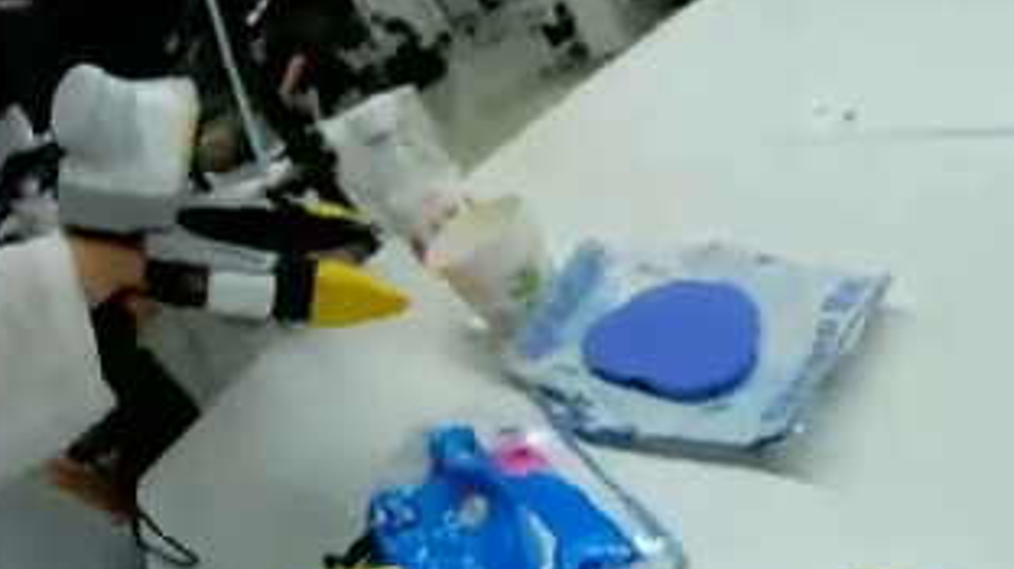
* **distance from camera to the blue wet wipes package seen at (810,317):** 31.1 centimeters
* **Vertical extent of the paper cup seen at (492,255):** 8.0 centimeters
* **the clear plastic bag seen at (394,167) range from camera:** 43.5 centimeters
